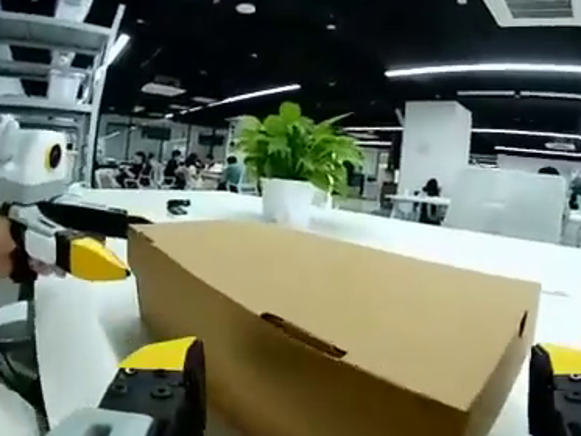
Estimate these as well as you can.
What's the camera depth reading for the surface at (229, 299) (m)? About 0.13 meters.
What's the camera depth reading for the surface at (460, 117) (m)? About 4.87 meters.
What's the camera depth reading for the surface at (198, 263) (m)? About 0.18 meters.
What's the camera depth reading for the surface at (566, 400) (m)? About 0.05 meters.
